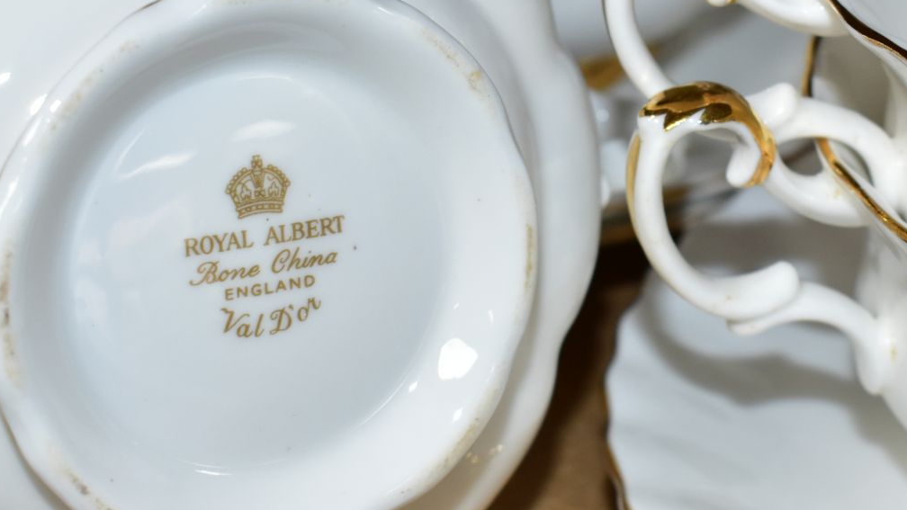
In the real scene, the gilded handle near (744, 174) and the foot ring of saucer near (258, 267) are separated by 50 millimeters, point to point.
From where the picture was taken, the foot ring of saucer near (258, 267) is about 231 millimeters away.
In this image, the depth of the gilded handle near (744, 174) is roughly 244 millimeters.
The range from the camera to pixel (526, 97) is 249 millimeters.
